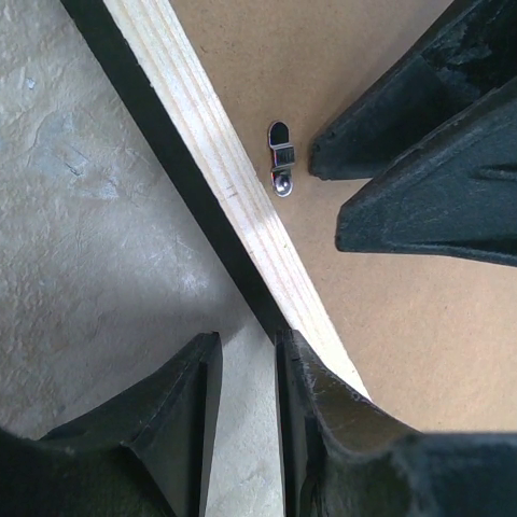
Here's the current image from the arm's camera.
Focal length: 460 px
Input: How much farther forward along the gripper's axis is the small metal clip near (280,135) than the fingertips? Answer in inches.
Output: approximately 1.8 in
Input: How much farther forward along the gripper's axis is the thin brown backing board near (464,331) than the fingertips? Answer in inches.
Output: approximately 2.2 in
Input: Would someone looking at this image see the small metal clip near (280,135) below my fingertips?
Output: no
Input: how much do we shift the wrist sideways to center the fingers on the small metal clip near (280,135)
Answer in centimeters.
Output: right 1.0 cm
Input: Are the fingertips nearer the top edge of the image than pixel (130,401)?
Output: yes
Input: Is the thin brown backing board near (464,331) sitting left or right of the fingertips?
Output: right
